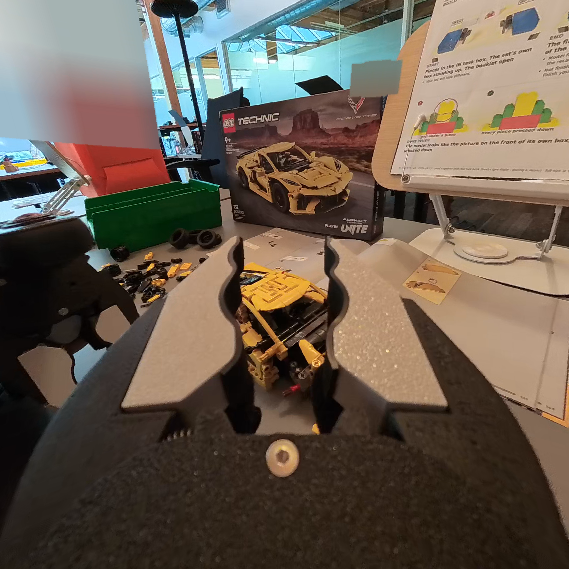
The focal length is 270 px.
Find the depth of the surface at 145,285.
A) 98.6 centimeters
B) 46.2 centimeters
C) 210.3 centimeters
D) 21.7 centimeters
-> B
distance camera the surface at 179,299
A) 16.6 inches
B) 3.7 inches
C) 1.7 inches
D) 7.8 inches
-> B
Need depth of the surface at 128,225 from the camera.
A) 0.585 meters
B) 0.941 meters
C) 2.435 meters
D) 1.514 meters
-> A
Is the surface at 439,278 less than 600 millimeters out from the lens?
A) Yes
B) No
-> A
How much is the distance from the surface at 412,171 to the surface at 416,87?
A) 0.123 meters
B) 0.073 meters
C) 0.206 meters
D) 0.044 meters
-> A
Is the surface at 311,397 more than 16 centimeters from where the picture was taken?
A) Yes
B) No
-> A
